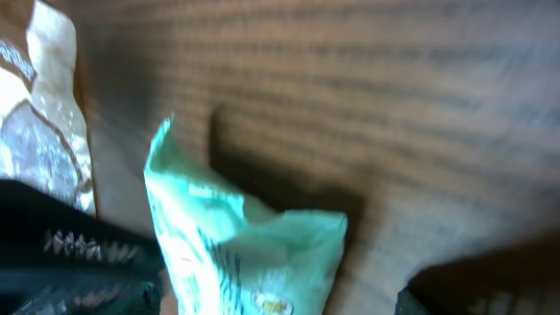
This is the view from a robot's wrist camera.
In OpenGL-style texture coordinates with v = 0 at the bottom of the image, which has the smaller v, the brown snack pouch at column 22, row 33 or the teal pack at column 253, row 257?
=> The teal pack.
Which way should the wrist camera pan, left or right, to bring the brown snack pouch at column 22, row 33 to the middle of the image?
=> Left.
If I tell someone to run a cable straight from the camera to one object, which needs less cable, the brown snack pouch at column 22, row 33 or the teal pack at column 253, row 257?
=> The teal pack.
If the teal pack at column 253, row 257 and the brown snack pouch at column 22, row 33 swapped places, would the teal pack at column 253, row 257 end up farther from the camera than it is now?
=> Yes.
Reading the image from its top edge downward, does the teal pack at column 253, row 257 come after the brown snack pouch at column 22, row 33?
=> Yes.
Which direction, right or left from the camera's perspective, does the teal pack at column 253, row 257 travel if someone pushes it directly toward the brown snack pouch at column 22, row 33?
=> Left.
